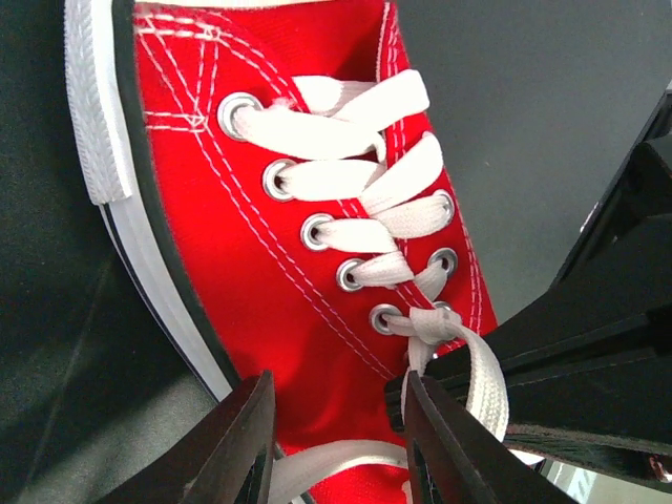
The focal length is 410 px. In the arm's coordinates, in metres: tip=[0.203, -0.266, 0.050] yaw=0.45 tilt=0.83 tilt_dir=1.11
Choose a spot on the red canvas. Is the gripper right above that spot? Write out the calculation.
Red canvas: at (315, 345)
Spot straight below the gripper: (304, 384)
Offset right in the image ≈ 0.003 m
Offset up in the image ≈ 0.009 m
Image right, in the arm's axes = (cos(yaw), sin(yaw)) = (cos(0.45), sin(0.45)) = (0.900, 0.435)
Image up, in the arm's axes = (-sin(yaw), cos(yaw)) = (-0.435, 0.900)
Move = offset right × image right + offset up × image up = 0.003 × (0.900, 0.435) + 0.009 × (-0.435, 0.900) = (-0.001, 0.009) m
Target = tip + move = (0.203, -0.266) + (-0.001, 0.009) = (0.202, -0.257) m
Length of the move = √((-0.001)² + 0.009²) = 0.009 m
Lined up (within 0.02 m)? 0.009 < 0.02, so yes
